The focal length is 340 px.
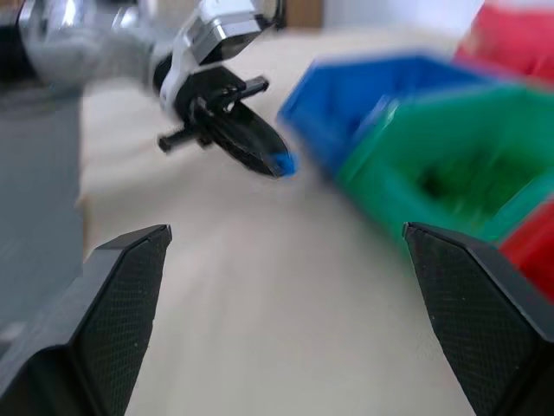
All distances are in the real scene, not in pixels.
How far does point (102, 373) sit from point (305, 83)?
0.303 meters

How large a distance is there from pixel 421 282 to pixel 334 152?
0.190 meters

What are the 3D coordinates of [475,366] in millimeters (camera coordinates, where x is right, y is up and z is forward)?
(41, -32, 68)

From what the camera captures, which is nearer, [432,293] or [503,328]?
[503,328]

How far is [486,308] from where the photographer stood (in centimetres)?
6.6

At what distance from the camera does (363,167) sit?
0.248m

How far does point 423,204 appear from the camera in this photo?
216 mm

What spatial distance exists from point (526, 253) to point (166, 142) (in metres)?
0.269

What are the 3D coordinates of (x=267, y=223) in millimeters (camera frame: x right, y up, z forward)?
(-4, -12, 268)

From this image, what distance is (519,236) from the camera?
0.169 meters

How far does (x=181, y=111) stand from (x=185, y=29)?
6.6 centimetres

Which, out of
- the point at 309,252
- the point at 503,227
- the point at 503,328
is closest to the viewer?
the point at 503,328

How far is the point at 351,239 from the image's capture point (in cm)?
24.9

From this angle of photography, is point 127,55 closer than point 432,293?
No

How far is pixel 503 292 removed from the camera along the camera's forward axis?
0.062m

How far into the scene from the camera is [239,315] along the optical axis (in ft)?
0.674

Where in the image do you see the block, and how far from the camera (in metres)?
(283, 161), 0.278 metres

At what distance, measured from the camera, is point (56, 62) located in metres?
0.284
